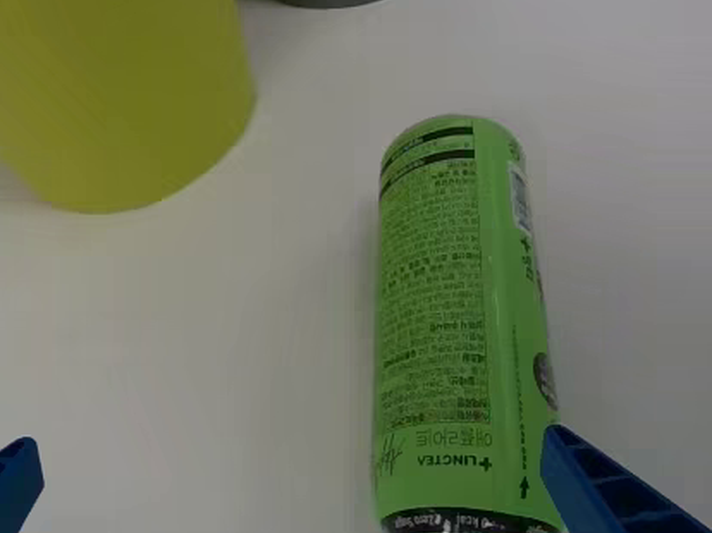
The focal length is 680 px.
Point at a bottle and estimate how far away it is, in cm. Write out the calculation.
Location: (463, 344)
Edge pixels: (373, 410), (555, 405)
Size in pixels = √((555 − 373)² + (410 − 405)²) = 182 px
Actual size ≈ 5.9 cm
Depth = focal length × actual size / size in pixels = 680 × 5.9 / 182 = 22.0 cm
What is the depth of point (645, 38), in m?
0.361
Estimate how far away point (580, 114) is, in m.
0.341
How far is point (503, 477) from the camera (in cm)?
19.5
